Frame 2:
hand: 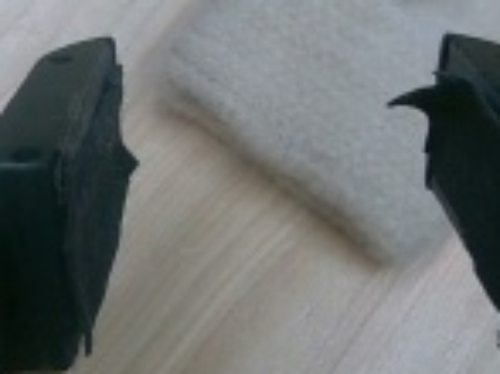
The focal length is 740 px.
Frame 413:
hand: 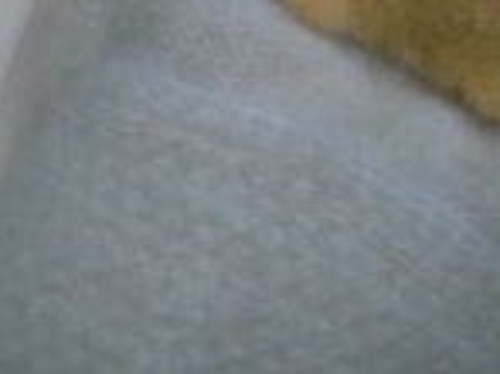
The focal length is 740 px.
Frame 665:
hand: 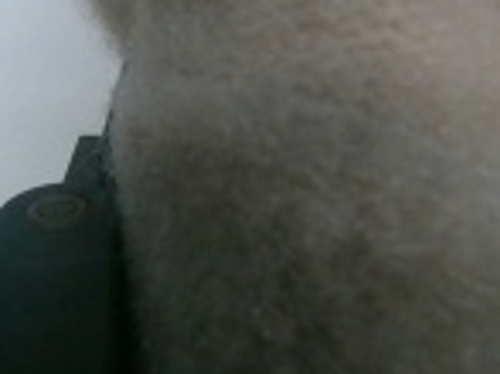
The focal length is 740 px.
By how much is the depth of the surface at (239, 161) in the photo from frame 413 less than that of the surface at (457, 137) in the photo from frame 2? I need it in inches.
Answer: 1.3 in
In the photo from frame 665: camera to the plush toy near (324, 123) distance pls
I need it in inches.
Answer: 2.4 in
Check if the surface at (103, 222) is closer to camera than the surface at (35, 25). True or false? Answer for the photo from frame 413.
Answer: true
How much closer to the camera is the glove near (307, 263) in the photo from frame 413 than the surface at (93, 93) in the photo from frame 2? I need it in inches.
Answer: 0.8 in
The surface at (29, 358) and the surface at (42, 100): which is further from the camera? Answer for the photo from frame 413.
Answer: the surface at (42, 100)
